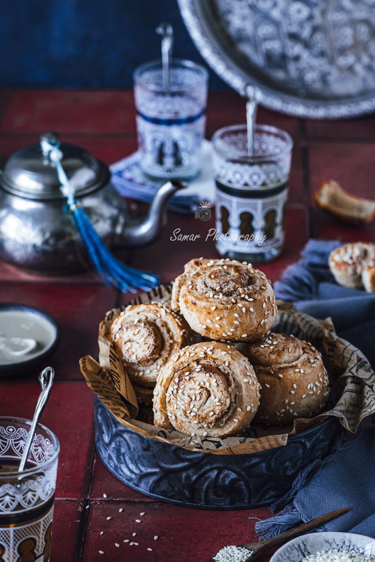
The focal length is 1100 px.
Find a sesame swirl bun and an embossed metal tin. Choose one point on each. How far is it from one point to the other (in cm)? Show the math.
Sesame swirl bun: pixel (206, 391), depth ≈ 76.8 cm
Embossed metal tin: pixel (206, 469), depth ≈ 77.0 cm
Difference across the image ≈ 5.5 cm
Depth difference = 77.0 - 76.8 = 0.2 cm
Straight-line distance = √(difference across the image² + depth difference²) = √(5.5² + 0.2²) = 5.5 cm
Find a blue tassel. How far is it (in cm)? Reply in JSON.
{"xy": [93, 239], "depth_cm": 106.3}
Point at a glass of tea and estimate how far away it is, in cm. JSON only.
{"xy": [251, 192], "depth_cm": 106.6}
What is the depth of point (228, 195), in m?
1.08
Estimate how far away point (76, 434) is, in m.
0.88
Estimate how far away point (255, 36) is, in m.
1.41
